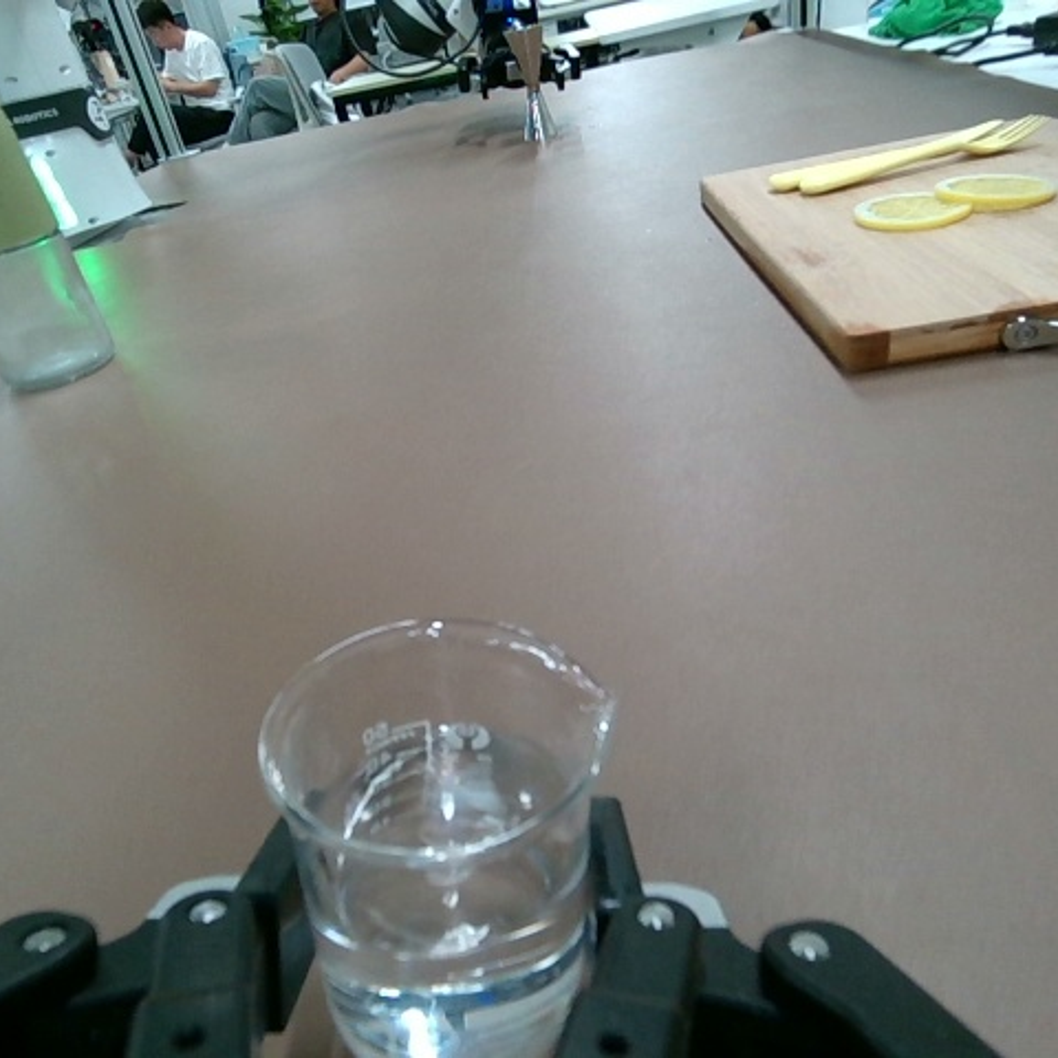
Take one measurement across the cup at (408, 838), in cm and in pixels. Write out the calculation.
Physical size ≈ 4.7 cm
Opposite edges: (294, 838), (587, 838)
Size in pixels = 587 − 294 = 293 px
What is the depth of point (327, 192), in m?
0.95
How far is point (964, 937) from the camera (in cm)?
15.2
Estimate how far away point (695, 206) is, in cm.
61.2
